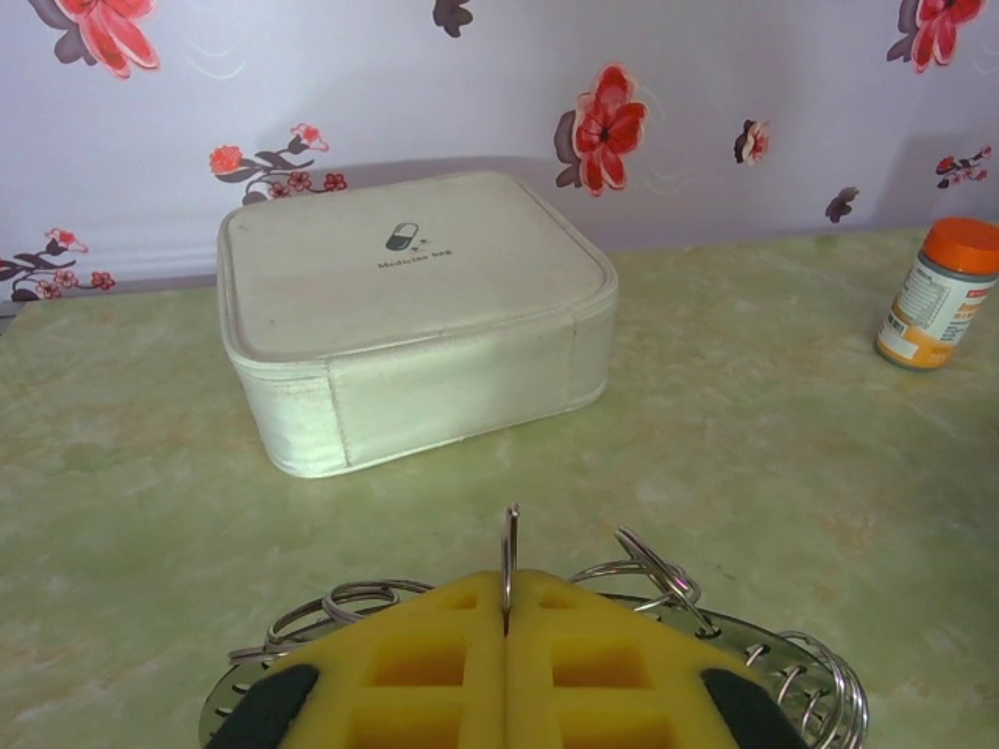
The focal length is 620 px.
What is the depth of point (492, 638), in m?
0.070
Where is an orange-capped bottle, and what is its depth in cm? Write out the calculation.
Pixel: (952, 276)
Edge pixels: (907, 366), (981, 221)
Size in pixels = √((981 − 907)² + (366 − 221)²) = 163 px
Actual size ≈ 11.5 cm
Depth = focal length × actual size ÷ size in pixels = 620 × 11.5 ÷ 163 = 43.7 cm
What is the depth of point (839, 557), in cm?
35.1
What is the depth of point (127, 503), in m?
0.377
